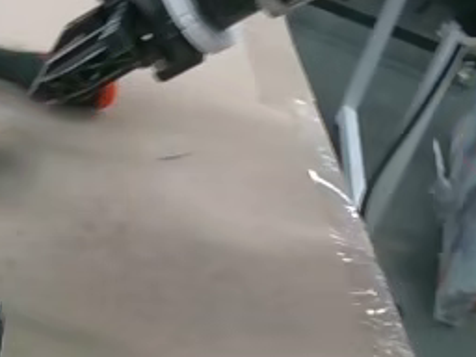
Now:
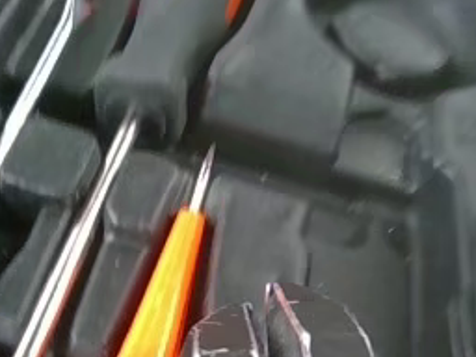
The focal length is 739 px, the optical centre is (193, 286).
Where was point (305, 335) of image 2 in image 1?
moved
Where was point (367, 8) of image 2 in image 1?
out of view
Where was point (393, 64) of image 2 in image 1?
out of view
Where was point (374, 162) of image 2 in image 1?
out of view
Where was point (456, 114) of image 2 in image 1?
out of view
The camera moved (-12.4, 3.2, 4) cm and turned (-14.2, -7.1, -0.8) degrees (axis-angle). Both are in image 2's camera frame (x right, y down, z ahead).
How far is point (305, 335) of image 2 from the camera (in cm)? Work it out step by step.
In image 1: it moved, so can't triangulate
Estimated depth ≈ 7.3 cm
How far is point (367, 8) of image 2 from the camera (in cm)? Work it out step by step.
In image 1: out of view, so can't triangulate
Estimated depth ≈ 20.5 cm
